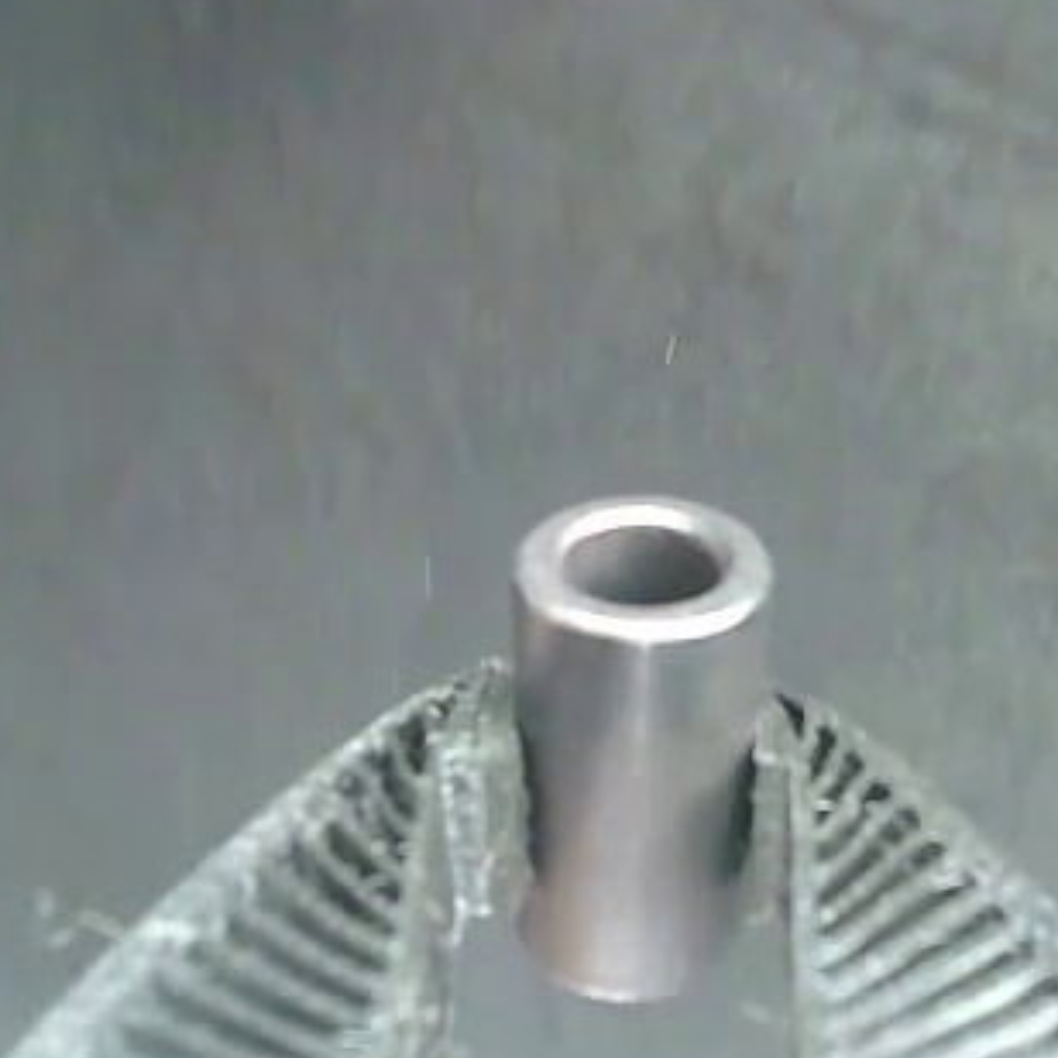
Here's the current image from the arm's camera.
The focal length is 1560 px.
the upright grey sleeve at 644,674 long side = 4 cm.
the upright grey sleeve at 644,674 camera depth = 11 cm.
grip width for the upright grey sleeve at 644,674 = 2 cm.
